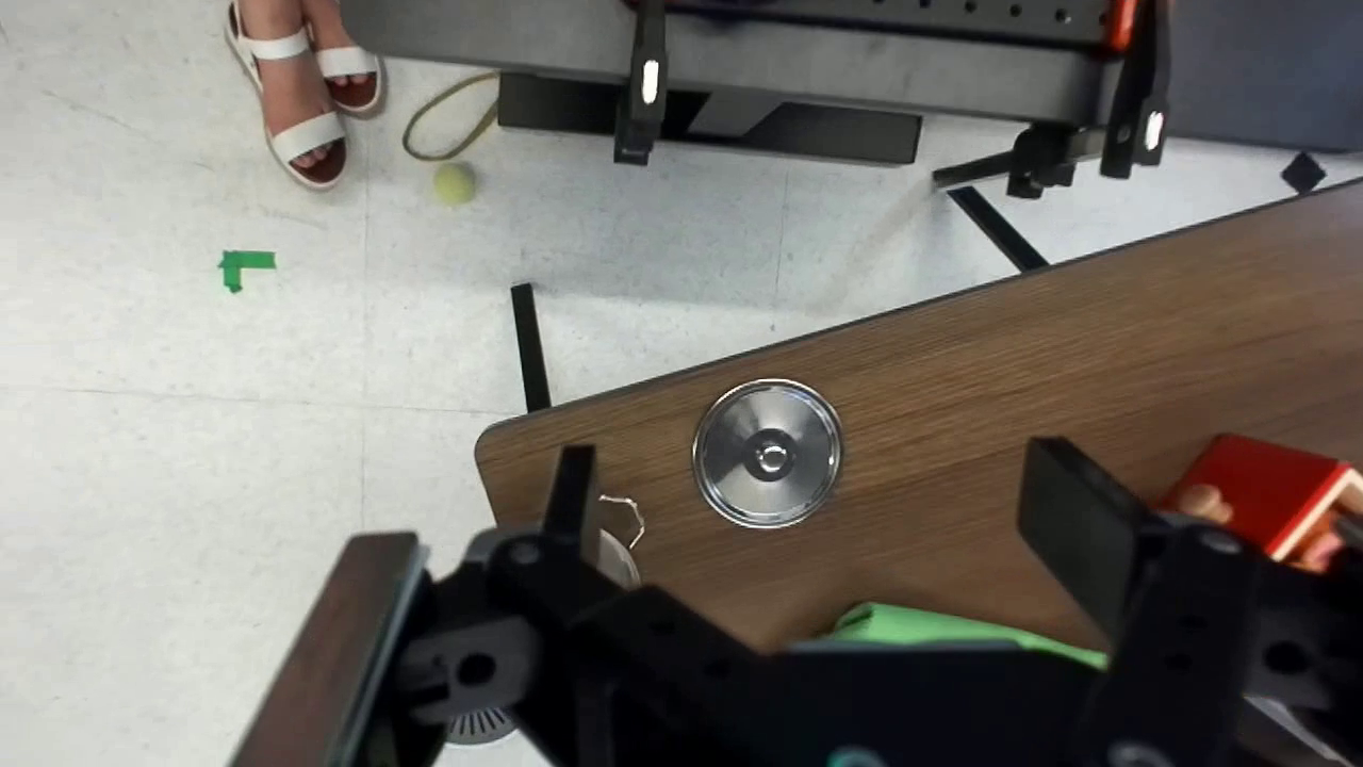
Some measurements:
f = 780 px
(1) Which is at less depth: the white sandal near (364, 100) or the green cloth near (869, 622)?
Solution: green cloth
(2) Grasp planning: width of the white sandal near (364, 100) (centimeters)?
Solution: 7.2
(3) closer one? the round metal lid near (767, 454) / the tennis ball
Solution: round metal lid
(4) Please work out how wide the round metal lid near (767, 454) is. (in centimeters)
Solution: 9.5
